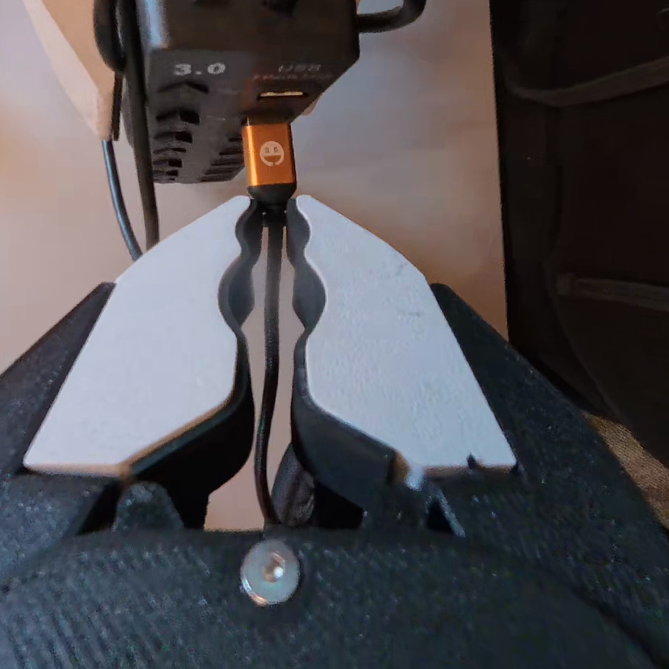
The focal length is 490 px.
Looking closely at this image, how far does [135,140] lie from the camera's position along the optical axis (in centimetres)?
11.8

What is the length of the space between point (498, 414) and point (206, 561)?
0.045 m

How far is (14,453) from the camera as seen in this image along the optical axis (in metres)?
0.064

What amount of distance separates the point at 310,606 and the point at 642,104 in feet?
0.921

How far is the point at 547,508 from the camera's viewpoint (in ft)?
0.225

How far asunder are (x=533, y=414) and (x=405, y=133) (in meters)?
0.241

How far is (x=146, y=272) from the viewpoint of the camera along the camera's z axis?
0.092 meters

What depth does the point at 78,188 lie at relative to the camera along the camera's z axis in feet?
0.829

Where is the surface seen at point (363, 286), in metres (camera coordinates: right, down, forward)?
(0.005, -0.011, 0.095)

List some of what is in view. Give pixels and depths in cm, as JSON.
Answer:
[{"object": "orange USB plug", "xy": [268, 156], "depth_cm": 12.1}]

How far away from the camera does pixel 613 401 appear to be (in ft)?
1.030

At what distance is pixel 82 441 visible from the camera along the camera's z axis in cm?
6.7

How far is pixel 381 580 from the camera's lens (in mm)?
56

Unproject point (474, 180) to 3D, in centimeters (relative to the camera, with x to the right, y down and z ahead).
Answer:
(8.3, -9.7, 29.8)
